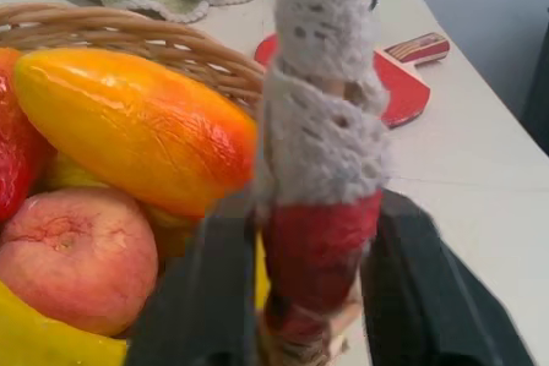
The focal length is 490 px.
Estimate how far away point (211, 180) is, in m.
0.167
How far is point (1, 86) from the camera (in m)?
0.175
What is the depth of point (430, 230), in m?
0.073
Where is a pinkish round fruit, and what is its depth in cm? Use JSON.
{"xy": [77, 253], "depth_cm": 15.8}
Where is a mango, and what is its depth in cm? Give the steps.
Pixel: (148, 129)
Edge pixels: (103, 180), (161, 65)
Size in pixels = √((161 - 103)² + (180 - 65)²) = 129 px
Actual size ≈ 4.7 cm
Depth = focal length × actual size / size in pixels = 490 × 4.7 / 129 = 17.9 cm
